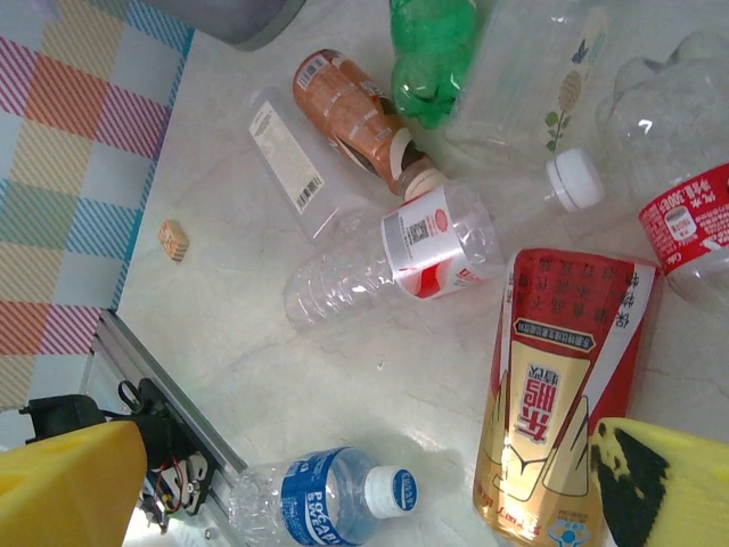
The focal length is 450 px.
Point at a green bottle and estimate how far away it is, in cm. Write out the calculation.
Location: (433, 46)
Edges: (394, 64), (471, 64)
Apparent span = 471 - 394 = 77 px
Real span: about 5.4 cm
Depth = focal length * real span / apparent span = 450 * 5.4 / 77 = 31.6 cm
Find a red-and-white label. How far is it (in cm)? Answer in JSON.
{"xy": [433, 244], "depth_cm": 26.1}
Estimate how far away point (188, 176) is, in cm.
60.6
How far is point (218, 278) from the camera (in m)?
0.52
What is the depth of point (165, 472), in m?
0.52
